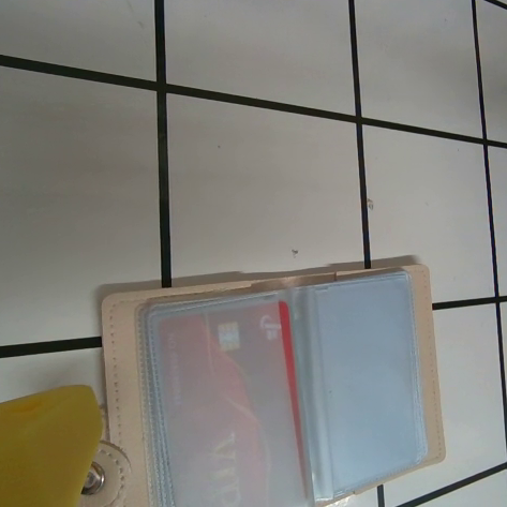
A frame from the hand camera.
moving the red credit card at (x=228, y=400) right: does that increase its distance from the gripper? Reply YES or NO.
NO

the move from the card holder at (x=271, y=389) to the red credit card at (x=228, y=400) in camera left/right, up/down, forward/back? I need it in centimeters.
left: 1.6, then down: 0.1, then back: 0.9

